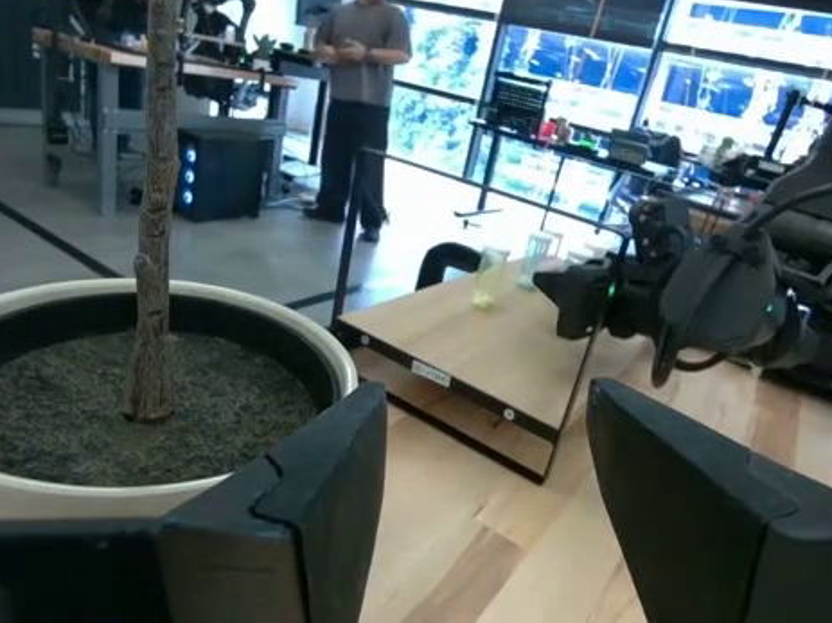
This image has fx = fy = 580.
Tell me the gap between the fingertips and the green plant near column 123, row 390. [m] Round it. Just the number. 0.14
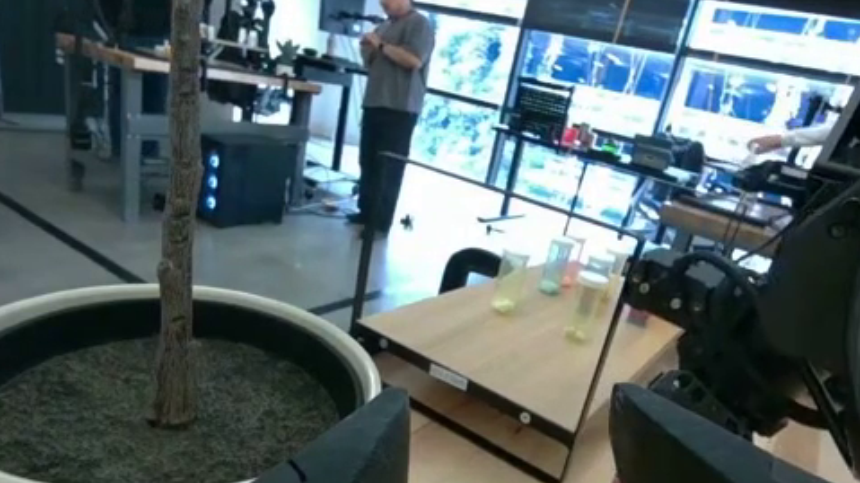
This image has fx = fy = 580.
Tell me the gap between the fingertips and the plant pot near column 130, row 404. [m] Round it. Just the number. 0.14
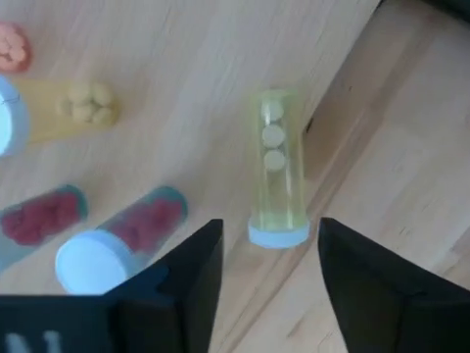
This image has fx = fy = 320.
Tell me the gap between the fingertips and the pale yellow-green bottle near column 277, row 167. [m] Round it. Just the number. 0.04
